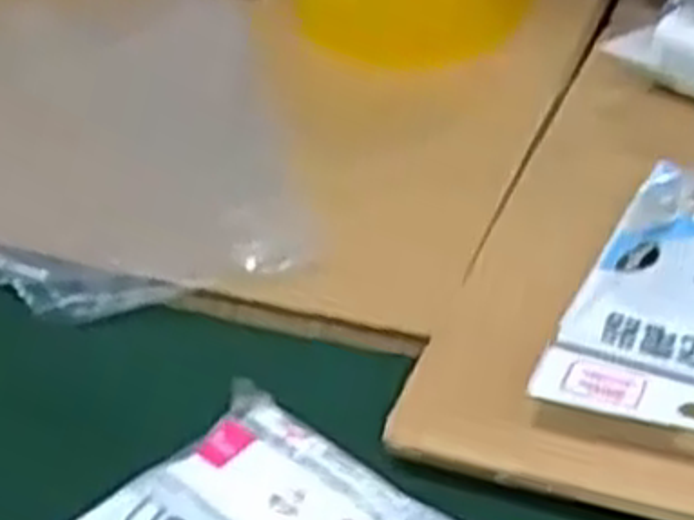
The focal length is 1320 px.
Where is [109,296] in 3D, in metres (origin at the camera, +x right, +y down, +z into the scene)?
(-0.088, 0.014, 0.500)

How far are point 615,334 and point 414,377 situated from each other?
0.225ft

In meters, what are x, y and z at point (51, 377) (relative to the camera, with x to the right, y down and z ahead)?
(-0.164, 0.066, 0.754)

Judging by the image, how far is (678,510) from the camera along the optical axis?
1.306ft

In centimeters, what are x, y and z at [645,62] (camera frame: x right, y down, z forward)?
(12.5, -8.3, 54.8)

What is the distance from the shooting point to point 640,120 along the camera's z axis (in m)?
0.54

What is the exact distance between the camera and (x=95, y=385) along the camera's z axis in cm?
77.2

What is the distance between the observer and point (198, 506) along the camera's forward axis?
35.5 centimetres

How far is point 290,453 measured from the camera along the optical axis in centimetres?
36.6

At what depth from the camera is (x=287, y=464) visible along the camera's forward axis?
0.36 metres

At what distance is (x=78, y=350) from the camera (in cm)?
76.1

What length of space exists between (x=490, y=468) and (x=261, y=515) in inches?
3.66

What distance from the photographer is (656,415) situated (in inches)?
15.43

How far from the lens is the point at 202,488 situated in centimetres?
35.9
